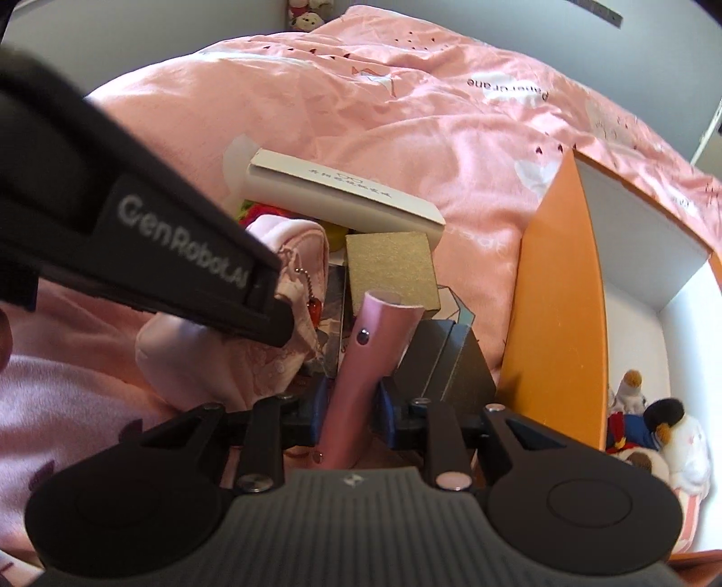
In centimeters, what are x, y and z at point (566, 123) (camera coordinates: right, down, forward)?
(39.3, -33.7, 47.0)

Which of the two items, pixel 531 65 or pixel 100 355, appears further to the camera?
pixel 531 65

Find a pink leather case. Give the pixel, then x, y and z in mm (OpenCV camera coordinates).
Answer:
(361, 361), at (3, 21, 130)

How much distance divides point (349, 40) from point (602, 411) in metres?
0.93

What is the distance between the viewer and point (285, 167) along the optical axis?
9.08 inches

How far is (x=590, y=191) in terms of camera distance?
245 millimetres

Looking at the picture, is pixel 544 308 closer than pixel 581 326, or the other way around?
pixel 581 326

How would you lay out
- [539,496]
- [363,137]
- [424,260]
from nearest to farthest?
1. [539,496]
2. [424,260]
3. [363,137]

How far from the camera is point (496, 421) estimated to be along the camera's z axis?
8.0 centimetres

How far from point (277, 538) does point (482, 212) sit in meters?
0.32

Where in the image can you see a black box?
[451,356]

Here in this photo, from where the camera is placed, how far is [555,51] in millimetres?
1191

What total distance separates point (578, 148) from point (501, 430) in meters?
0.63

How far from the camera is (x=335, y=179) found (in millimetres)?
244

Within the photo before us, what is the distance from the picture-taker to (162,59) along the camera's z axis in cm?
98.1

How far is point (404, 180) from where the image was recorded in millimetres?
317

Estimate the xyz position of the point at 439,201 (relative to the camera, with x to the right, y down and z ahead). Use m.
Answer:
(0.083, -0.101, 0.312)

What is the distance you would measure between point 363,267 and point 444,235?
0.354ft

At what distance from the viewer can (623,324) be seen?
0.876 feet

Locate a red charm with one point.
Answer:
[314,311]
